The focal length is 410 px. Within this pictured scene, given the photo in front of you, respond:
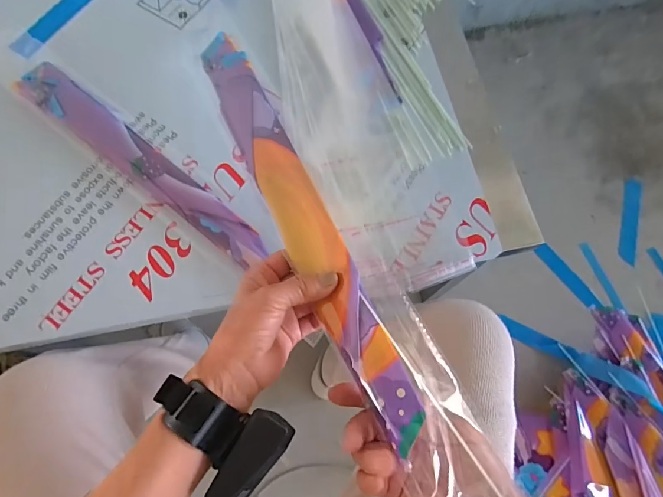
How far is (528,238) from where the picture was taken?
1.768 feet

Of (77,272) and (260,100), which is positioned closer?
(260,100)

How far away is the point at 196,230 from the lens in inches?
20.56

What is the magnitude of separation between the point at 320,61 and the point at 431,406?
50.2 cm

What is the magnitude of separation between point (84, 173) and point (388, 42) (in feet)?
1.557

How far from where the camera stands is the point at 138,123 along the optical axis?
22.16 inches

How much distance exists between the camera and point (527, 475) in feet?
2.575

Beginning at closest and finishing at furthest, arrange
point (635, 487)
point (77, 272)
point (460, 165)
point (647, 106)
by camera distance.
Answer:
point (77, 272) < point (460, 165) < point (635, 487) < point (647, 106)

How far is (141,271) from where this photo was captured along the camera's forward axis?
503 mm

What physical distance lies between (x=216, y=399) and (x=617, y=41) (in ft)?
4.888

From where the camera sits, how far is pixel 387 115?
22.85 inches

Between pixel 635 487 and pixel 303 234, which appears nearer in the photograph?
pixel 303 234

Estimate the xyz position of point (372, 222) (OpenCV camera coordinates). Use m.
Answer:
(0.053, -0.034, 0.532)

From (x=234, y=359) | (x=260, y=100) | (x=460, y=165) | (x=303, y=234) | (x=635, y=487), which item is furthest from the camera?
(x=635, y=487)

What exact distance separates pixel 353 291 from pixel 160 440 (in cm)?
18.0

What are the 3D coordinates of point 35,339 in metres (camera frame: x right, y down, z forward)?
(-0.350, 0.108, 0.473)

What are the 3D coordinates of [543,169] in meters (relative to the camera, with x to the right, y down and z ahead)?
(0.573, -0.215, 1.130)

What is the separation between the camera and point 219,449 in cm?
29.4

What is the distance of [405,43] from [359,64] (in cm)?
9.1

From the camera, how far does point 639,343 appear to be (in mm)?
821

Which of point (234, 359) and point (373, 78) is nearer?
point (234, 359)

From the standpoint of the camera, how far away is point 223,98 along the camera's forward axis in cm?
48.2

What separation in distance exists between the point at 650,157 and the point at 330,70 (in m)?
0.983
